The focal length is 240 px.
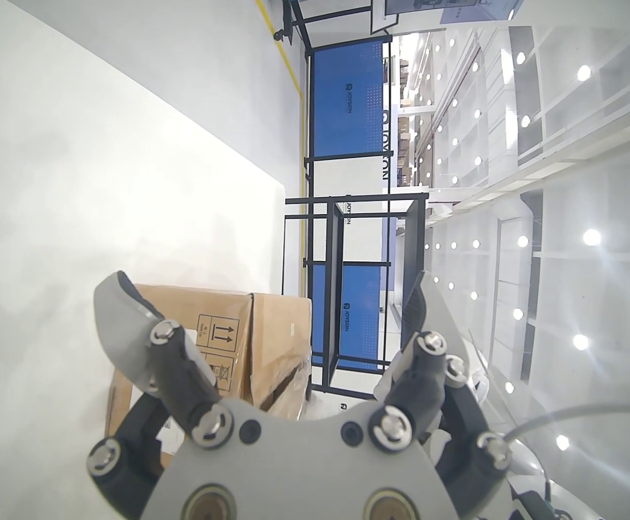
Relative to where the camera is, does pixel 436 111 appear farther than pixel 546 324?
Yes

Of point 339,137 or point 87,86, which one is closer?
point 87,86

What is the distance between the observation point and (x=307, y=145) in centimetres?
332.3

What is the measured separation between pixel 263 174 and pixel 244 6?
190.4cm

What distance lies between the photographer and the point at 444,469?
0.065m

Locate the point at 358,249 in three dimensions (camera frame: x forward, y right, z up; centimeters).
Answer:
(325.2, 57.6, 14.3)

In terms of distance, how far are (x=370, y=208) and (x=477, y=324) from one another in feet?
11.642

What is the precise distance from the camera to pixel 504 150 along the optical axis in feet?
12.343

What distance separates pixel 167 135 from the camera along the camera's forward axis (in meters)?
0.312

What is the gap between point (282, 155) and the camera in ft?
8.210

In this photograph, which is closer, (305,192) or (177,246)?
(177,246)

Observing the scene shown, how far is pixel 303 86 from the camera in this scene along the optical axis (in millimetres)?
3101

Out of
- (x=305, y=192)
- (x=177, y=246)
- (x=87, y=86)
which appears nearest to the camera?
(x=87, y=86)

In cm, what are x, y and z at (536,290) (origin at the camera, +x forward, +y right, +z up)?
(378.0, 350.2, -48.3)

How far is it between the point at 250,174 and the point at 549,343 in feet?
16.028

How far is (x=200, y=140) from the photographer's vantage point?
0.376 metres

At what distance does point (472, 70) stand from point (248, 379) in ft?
19.191

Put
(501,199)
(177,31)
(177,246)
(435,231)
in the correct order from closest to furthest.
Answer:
(177,246), (177,31), (501,199), (435,231)

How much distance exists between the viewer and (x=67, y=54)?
18.1 centimetres

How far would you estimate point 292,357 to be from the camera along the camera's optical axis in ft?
1.225

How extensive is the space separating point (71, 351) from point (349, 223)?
3.172 metres

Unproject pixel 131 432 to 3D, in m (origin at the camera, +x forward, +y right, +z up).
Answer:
(0.064, -0.055, -0.052)

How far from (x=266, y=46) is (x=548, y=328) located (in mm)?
5086
